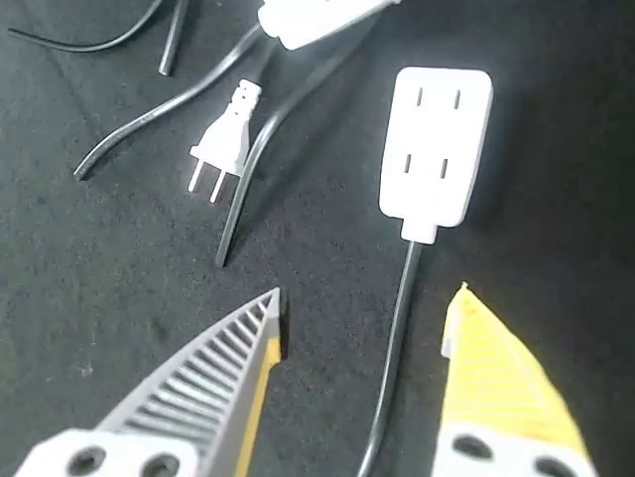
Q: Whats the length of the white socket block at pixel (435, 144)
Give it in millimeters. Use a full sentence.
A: The estimated length of the white socket block at pixel (435, 144) is 58 mm.
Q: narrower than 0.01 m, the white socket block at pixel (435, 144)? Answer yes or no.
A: No.
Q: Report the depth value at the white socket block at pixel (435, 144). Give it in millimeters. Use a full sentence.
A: Relative to the camera, the white socket block at pixel (435, 144) sits at a depth of 150 mm.
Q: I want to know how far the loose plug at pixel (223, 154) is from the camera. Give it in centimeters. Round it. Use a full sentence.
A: The estimated depth of the loose plug at pixel (223, 154) from the camera is 19 cm.
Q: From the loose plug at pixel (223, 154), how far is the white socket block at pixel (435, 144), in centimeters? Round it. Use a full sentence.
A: The 3D distance between the loose plug at pixel (223, 154) and the white socket block at pixel (435, 144) comes to 9 cm.
